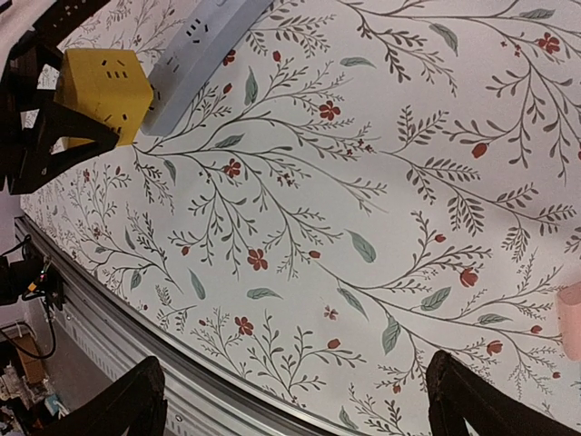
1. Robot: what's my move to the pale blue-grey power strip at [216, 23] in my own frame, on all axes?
Should be 58 mm to the left, 137 mm up and 182 mm forward.
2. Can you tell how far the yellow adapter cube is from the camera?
The depth is 166 mm.
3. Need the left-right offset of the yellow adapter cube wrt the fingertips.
Best guess: 125 mm to the left.
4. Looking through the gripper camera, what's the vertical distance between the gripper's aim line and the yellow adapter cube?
Approximately 95 mm up.
